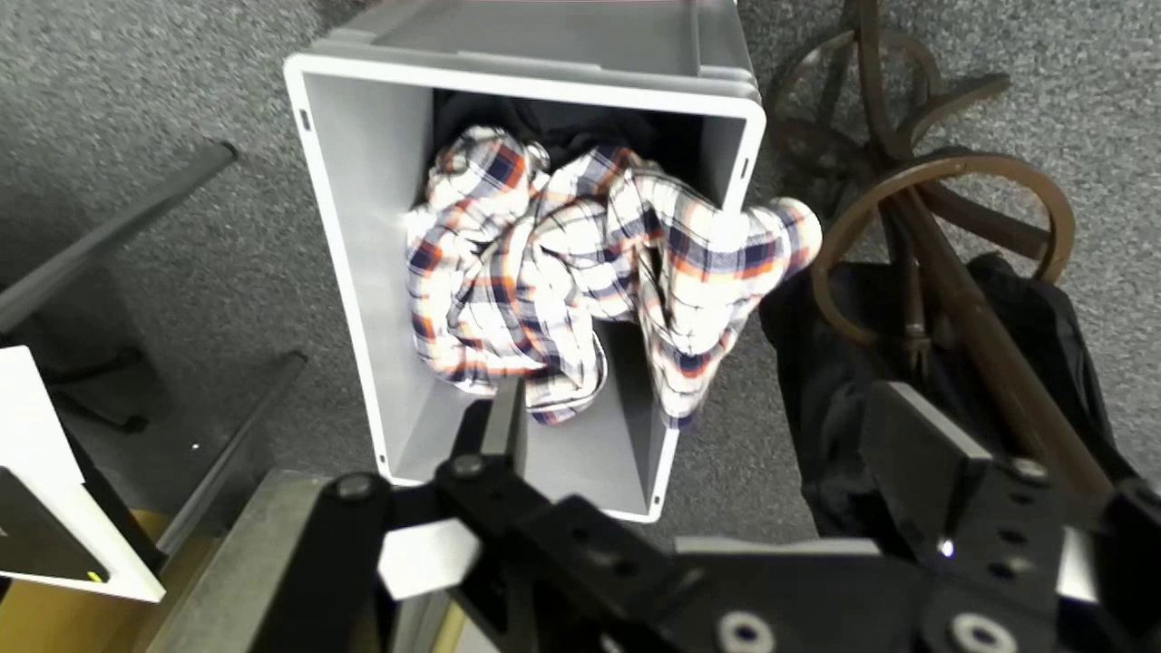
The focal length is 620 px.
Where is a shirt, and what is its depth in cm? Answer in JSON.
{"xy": [590, 241], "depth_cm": 70.2}
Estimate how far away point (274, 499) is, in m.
2.17
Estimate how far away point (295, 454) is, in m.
2.19
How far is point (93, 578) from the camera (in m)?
1.26
